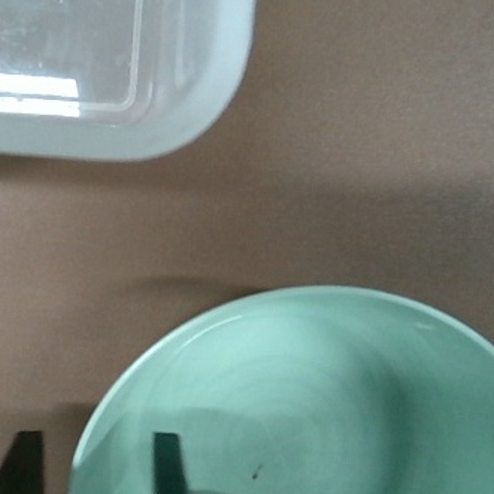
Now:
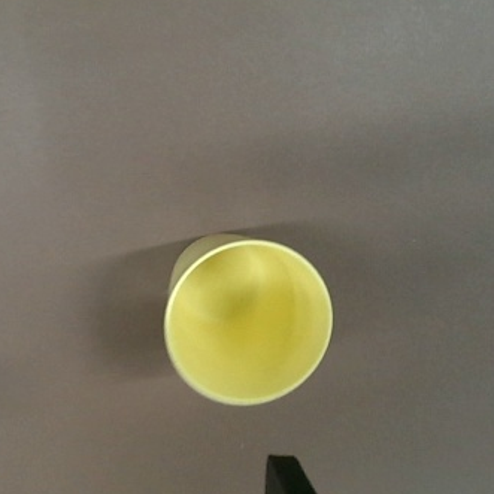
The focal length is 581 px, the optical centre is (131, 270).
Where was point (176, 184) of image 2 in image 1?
out of view
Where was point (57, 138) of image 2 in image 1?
[488, 207]
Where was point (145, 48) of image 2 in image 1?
out of view
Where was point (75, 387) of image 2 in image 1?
out of view
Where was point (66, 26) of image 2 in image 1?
out of view
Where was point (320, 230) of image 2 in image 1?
out of view
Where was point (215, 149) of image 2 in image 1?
out of view
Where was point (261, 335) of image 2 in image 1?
out of view
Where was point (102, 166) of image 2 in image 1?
out of view
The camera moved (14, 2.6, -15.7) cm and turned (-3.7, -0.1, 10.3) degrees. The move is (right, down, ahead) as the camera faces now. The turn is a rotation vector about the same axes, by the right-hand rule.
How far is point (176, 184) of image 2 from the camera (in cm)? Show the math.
Match in image 1: out of view, so can't triangulate
Estimated depth ≈ 32.9 cm
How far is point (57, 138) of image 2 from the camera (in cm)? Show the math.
Match in image 1: (488, 207)
Lens distortion: small
Corrected for the turn = (488, 207) rotated by (3.7, 0.1, -10.3) degrees = (473, 105)
Shift in x = 473 − 57 = 416 px
Pixels from centre = 473 − 131 = 342 px
Depth = (focal length × move right − pixels from centre × move ahead) ÷ shift = (581 × 14 − 342 × (-15.7)) ÷ 416 = (8134 − (-5369.4)) ÷ 416 = 13503.4 ÷ 416 = 32.5 cm
